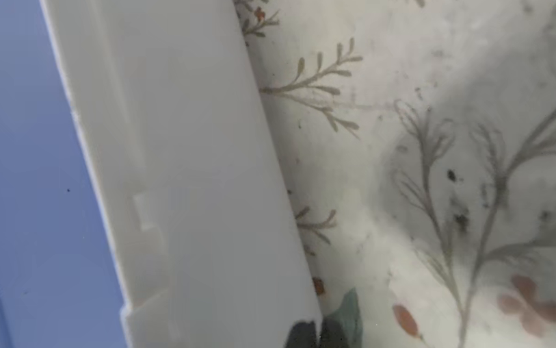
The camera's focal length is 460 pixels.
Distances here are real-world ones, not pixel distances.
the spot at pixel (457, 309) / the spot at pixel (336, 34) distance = 68 millimetres
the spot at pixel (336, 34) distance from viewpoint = 112 millimetres
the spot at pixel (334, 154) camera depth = 124 millimetres
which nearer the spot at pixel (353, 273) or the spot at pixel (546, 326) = The spot at pixel (546, 326)
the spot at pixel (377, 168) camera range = 115 millimetres
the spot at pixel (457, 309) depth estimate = 111 millimetres
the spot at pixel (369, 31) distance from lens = 104 millimetres
